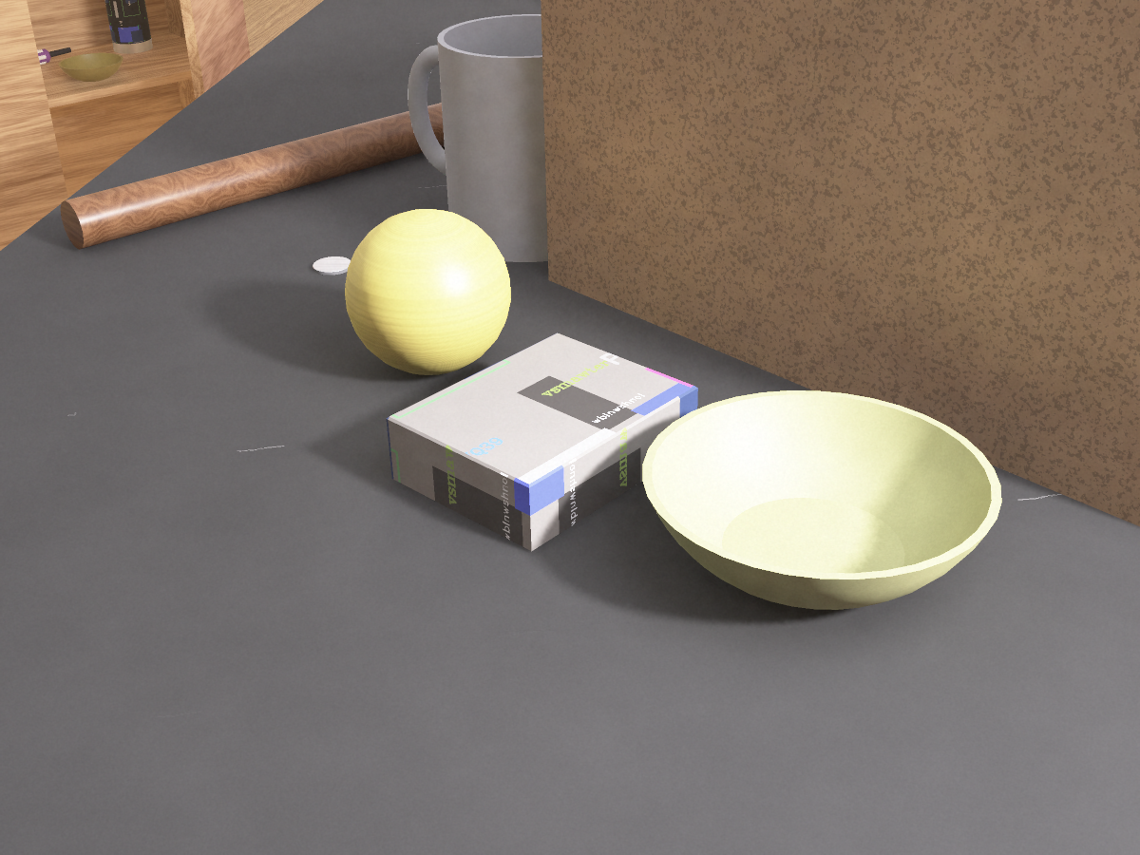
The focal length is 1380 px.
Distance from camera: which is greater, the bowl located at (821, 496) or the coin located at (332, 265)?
The coin.
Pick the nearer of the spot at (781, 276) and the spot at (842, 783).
The spot at (842, 783).
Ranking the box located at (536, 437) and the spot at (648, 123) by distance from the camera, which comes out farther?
The spot at (648, 123).
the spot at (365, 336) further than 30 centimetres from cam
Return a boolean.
True
